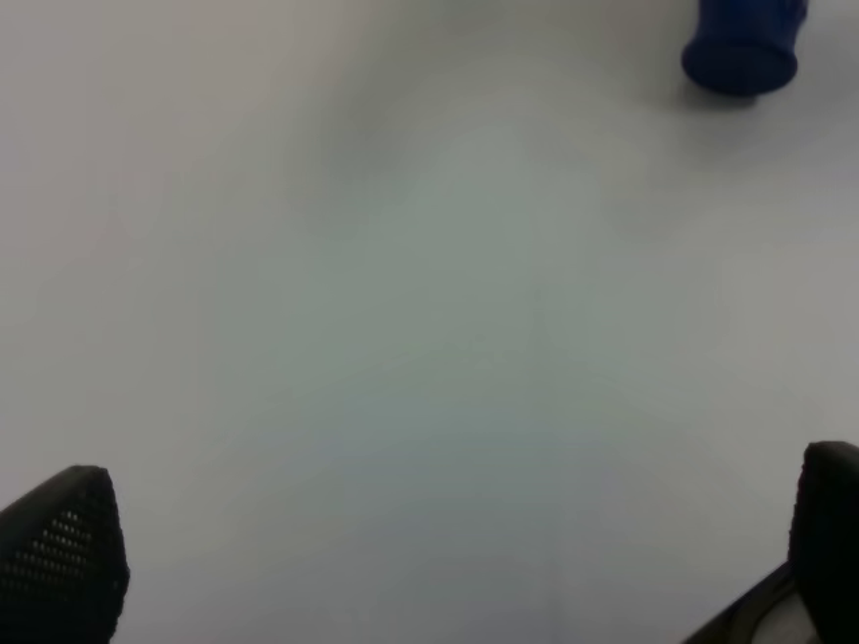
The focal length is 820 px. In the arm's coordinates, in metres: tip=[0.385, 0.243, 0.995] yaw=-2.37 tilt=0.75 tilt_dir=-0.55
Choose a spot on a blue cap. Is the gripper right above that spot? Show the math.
Blue cap: at (738, 54)
Where the gripper would land: (579, 558)
Gap right in the image ~ 0.088 m
Gap up in the image ~ 0.204 m
Image right, in the arm's axes = (cos(yaw), sin(yaw)) = (cos(-2.37), sin(-2.37)) = (-0.717, -0.697)
Image up, in the arm's axes = (-sin(yaw), cos(yaw)) = (0.697, -0.717)
Move = gap right * image right + gap up * image up = 0.088 * (-0.717, -0.697) + 0.204 * (0.697, -0.717) = (0.079, -0.208) m
Target = tip + move = (0.385, 0.243) + (0.079, -0.208) = (0.464, 0.035) m
Distance to move = sqrt(0.079**2 + (-0.208)**2) = 0.222 m
Lined up (within 0.02 m)? 0.222 >= 0.02, so no
